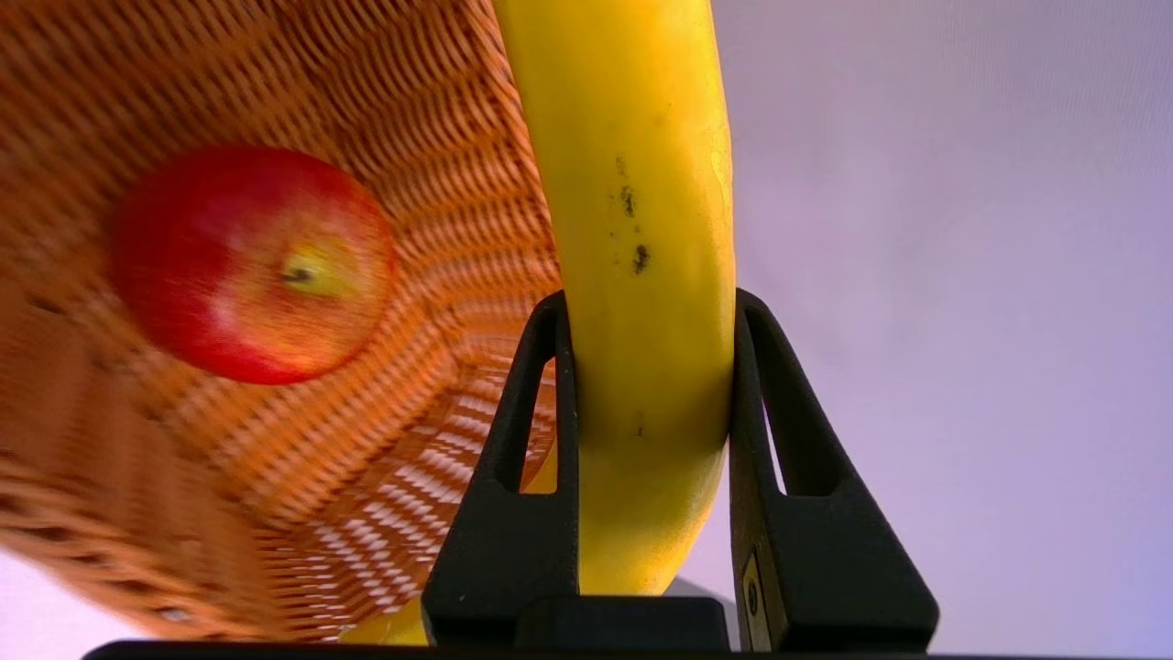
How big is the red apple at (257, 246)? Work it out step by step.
Actual size: about 6.9 cm
Opposite edges: (198, 366), (304, 154)
Size in pixels = sqrt((304 - 198)^2 + (366 - 154)^2) = 237 px
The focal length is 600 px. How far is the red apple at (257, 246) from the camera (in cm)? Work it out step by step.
Distance = focal length * actual size / size in pixels = 600 * 6.9 / 237 = 17.5 cm
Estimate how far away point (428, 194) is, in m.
0.254
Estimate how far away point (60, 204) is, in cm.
18.6
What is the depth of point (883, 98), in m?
0.303
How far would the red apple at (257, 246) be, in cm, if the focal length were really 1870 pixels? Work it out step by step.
Distance = focal length * actual size / size in pixels = 1870 * 6.9 / 237 = 54.4 cm
